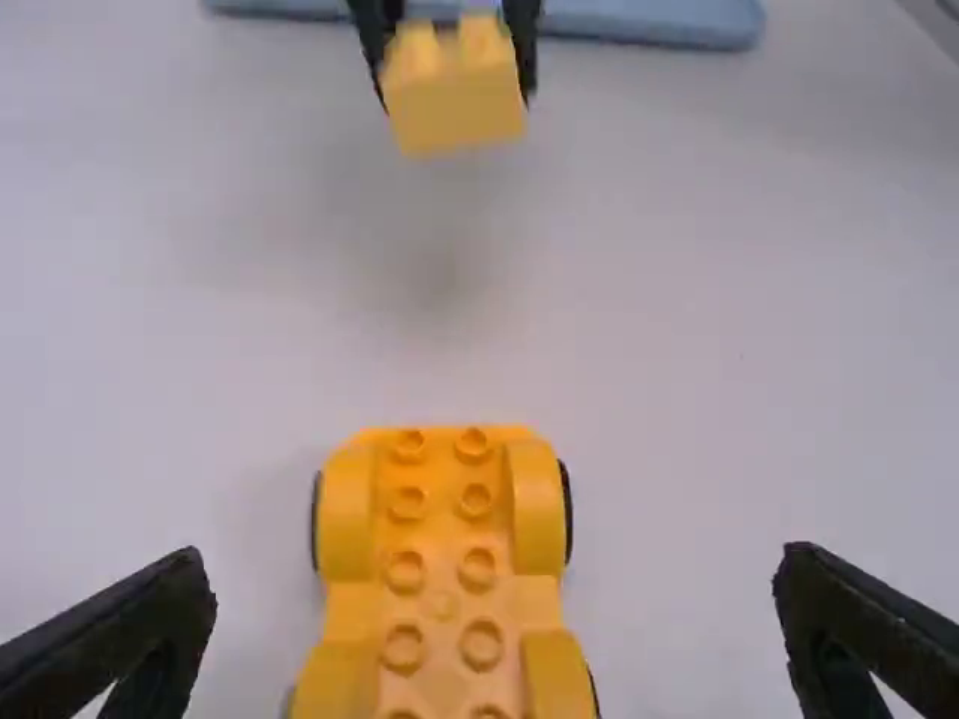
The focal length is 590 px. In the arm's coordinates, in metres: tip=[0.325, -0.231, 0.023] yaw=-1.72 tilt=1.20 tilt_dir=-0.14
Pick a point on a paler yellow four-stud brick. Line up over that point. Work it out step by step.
Paler yellow four-stud brick: at (451, 83)
Spot straight below the gripper: (500, 647)
Gap right in the image ≈ -0.008 m
Gap up in the image ≈ 0.103 m
Image right, in the arm's axes = (cos(yaw), sin(yaw)) = (cos(-1.72), sin(-1.72)) = (-0.149, -0.989)
Image up, in the arm's axes = (-sin(yaw), cos(yaw)) = (0.989, -0.149)
Move = gap right × image right + gap up × image up = -0.008 × (-0.149, -0.989) + 0.103 × (0.989, -0.149) = (0.103, -0.007) m
Goal = tip + move = (0.325, -0.231) + (0.103, -0.007) = (0.428, -0.238) m
Distance to move = √(0.103² + (-0.007)²) = 0.103 m
Already lined up (within 0.02 m)? 0.103 ≥ 0.02, so no
